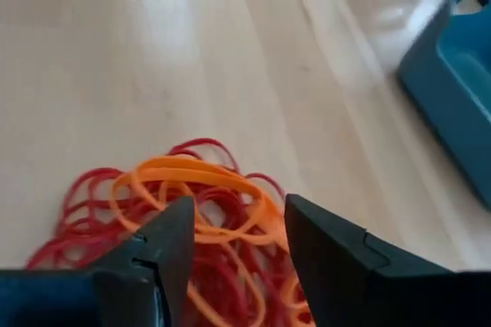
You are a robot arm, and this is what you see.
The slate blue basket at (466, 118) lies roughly 171 mm from the fingertips.
